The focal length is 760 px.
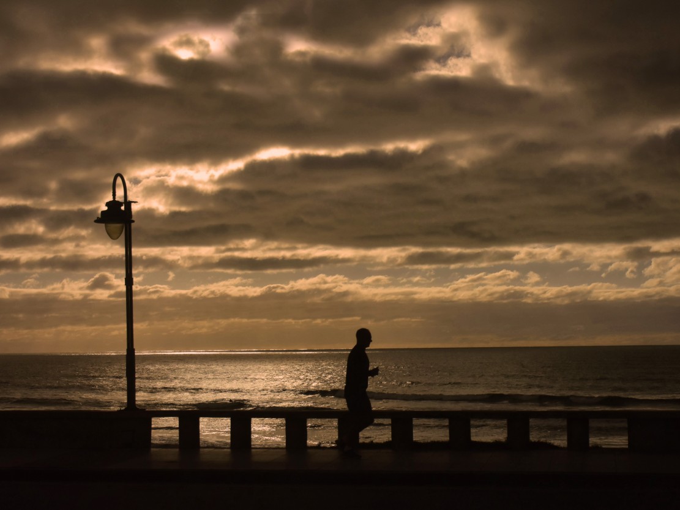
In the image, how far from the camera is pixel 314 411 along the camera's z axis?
41.2 feet

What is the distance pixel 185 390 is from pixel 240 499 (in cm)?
6943

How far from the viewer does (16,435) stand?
1292 cm

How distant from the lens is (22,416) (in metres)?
12.9

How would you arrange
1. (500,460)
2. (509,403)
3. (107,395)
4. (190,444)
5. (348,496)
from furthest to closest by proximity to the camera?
(107,395), (509,403), (190,444), (500,460), (348,496)

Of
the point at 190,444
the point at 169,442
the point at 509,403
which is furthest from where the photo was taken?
the point at 509,403

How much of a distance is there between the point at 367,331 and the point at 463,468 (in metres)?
2.54

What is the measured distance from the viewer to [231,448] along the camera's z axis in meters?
12.4

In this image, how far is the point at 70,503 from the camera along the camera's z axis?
8750 mm

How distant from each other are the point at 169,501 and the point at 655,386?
70.7 meters

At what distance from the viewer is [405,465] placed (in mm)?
10111

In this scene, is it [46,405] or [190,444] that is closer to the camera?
[190,444]

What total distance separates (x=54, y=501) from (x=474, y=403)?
4881 centimetres

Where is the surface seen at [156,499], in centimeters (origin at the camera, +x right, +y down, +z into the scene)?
(-213, 284, 887)

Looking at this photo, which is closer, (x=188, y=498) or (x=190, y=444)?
(x=188, y=498)

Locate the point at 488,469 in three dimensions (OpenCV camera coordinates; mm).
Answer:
(1882, 2711, 9570)

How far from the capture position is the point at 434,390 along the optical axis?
70.5 meters

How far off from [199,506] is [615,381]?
75262 millimetres

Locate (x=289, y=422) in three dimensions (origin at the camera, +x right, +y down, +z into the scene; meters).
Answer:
(-0.81, 2.70, 12.23)

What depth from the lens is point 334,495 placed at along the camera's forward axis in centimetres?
888

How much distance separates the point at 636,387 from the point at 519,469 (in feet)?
213

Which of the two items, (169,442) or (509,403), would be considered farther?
(509,403)

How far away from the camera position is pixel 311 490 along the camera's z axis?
923cm
